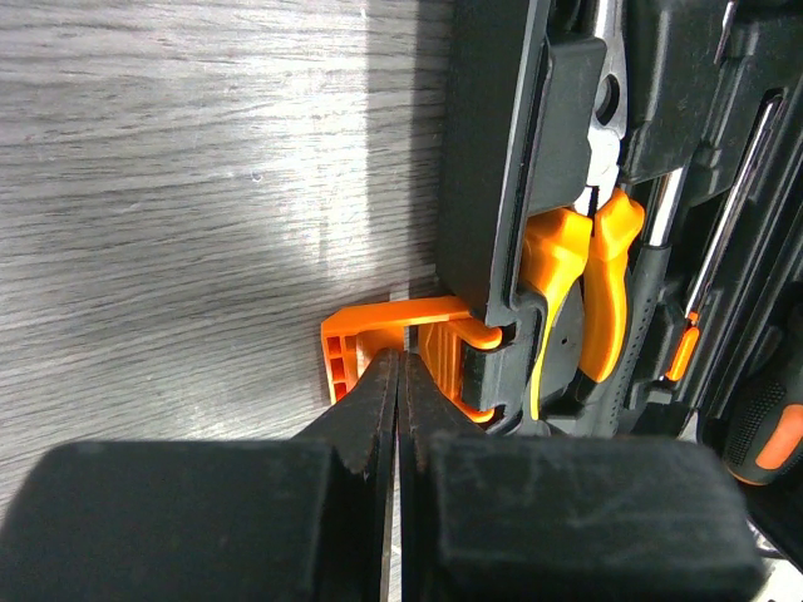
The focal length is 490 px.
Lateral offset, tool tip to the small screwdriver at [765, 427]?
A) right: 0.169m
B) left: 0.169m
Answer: A
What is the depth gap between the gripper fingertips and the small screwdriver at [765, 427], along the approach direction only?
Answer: 0.017m
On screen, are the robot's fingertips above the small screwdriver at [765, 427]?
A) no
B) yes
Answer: B
